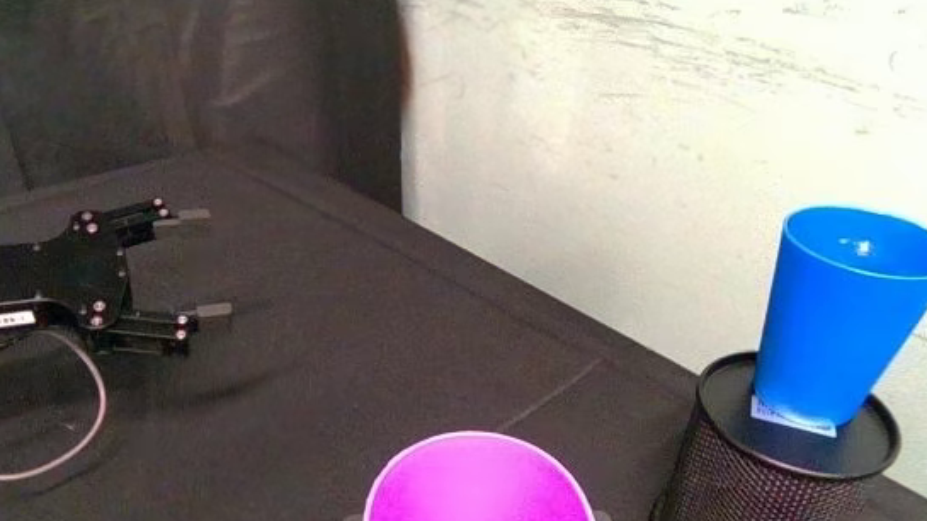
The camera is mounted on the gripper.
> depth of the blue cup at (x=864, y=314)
25.1 cm.
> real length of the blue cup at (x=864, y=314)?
9.4 cm.
